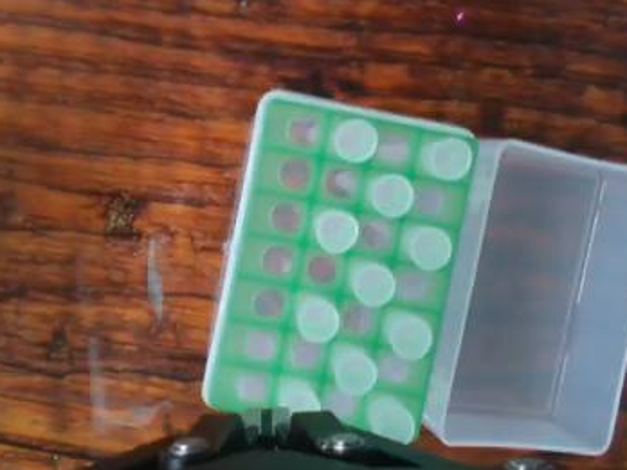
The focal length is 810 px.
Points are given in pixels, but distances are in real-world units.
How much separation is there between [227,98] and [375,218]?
15.7 centimetres

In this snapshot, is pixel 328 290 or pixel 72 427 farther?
pixel 72 427

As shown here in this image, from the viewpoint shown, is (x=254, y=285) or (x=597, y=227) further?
(x=597, y=227)

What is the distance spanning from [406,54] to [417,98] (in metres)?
0.024

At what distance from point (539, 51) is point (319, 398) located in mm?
246

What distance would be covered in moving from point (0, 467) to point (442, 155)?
29.8 cm

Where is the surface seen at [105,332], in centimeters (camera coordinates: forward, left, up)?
(43.9, 11.3, -5.3)

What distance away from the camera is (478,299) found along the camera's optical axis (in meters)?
0.452

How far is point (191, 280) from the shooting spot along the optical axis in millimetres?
442

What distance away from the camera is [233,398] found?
316 millimetres

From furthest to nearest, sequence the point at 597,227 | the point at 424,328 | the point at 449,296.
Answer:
the point at 597,227
the point at 449,296
the point at 424,328

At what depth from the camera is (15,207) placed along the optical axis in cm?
42.6

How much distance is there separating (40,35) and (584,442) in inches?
13.16

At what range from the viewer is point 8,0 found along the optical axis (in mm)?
414

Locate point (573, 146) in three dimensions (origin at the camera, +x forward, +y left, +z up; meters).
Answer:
(0.459, -0.145, 0.049)

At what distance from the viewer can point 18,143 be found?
42.2cm

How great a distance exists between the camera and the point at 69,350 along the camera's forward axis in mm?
438

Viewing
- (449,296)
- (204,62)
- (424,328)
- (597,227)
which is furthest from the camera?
(204,62)

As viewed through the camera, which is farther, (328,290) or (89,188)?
(89,188)

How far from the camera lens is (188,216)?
17.22 inches

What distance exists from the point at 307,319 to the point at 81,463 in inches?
8.25

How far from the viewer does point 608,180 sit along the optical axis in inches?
15.56

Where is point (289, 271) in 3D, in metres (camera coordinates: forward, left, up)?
(0.311, 0.009, -0.014)
